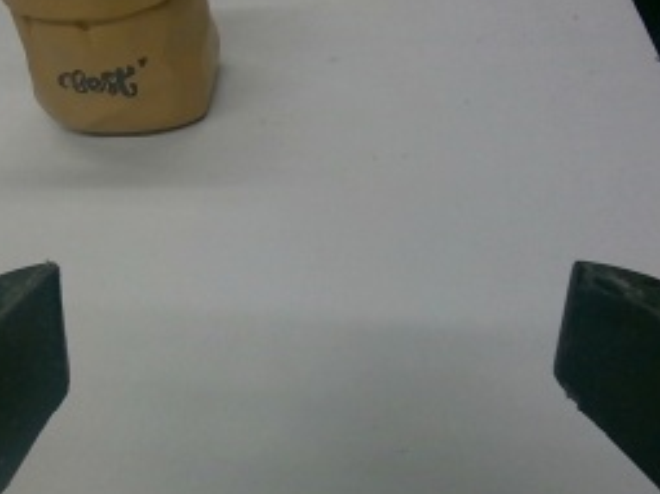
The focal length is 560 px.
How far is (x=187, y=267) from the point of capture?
0.198 m

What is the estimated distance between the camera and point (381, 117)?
24.2cm

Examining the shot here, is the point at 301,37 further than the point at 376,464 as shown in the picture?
Yes

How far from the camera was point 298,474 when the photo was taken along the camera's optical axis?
6.08 inches

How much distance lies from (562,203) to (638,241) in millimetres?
26

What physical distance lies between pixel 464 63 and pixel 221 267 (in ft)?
0.485

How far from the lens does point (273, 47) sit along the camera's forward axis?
277 mm

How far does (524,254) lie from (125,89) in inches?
6.29

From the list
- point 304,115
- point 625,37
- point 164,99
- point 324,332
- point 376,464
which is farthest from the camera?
point 625,37

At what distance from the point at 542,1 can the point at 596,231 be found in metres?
0.144

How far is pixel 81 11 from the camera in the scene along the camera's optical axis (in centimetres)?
18.7

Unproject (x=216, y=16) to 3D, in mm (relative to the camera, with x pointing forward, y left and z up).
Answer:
(298, 62, 124)

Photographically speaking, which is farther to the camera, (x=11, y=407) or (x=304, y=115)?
(x=304, y=115)

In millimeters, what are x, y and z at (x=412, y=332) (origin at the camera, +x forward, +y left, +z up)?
(181, -25, -27)

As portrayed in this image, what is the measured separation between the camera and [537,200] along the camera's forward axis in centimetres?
21.2

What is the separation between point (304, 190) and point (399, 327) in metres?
0.068

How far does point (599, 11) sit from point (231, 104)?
0.584 feet

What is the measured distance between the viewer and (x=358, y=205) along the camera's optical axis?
8.38 inches

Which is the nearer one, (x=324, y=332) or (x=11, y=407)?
(x=11, y=407)

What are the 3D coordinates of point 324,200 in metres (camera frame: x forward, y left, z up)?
(0.215, 0.003, 0.018)

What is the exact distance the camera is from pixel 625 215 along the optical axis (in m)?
0.207

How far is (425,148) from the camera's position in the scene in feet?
0.754

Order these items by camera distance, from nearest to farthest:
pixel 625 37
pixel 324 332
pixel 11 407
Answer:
pixel 11 407 < pixel 324 332 < pixel 625 37
